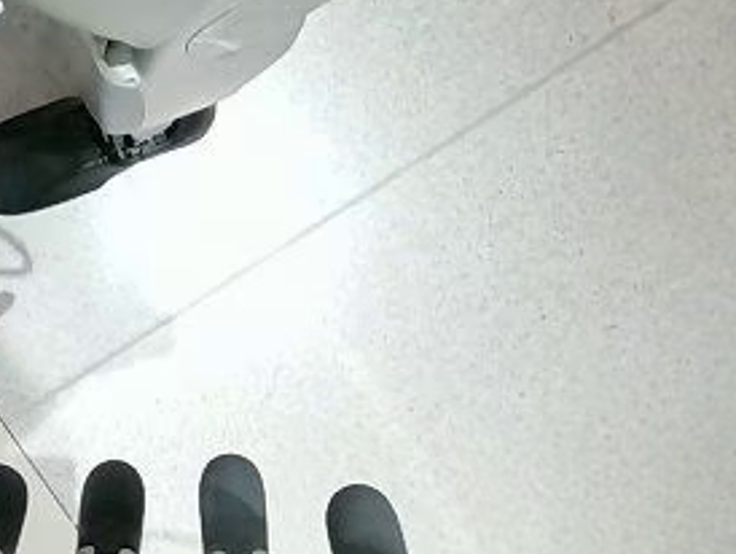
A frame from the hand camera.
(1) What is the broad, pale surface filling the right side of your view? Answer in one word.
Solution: Floor
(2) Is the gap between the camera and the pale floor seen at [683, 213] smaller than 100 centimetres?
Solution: yes
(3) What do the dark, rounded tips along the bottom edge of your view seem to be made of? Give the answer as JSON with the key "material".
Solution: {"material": "rubber or plastic"}
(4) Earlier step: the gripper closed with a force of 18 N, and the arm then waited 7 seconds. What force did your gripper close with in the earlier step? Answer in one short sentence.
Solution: My gripper closed with a force of 18 N.
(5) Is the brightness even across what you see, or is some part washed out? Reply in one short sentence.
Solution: No, a patch left of the centre is washed out by bright glare.
